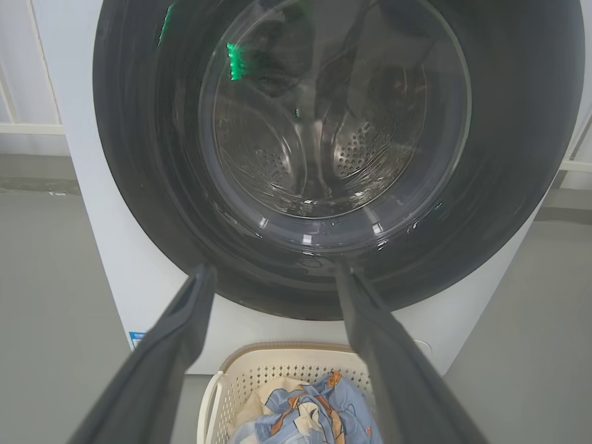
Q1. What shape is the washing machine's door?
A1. Round

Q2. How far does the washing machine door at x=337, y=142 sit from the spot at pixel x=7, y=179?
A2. Roughly 124.7 centimetres.

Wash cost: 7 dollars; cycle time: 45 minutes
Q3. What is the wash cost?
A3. 7 dollars

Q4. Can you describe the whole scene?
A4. A white front-loading washing machine with a dark-rimmed round door stands on a grey floor. Below it, a cream basket holds some blue and beige cloth with orange patterning. Two dark gripper fingers reach in from the bottom of the view.

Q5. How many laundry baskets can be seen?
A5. One basket

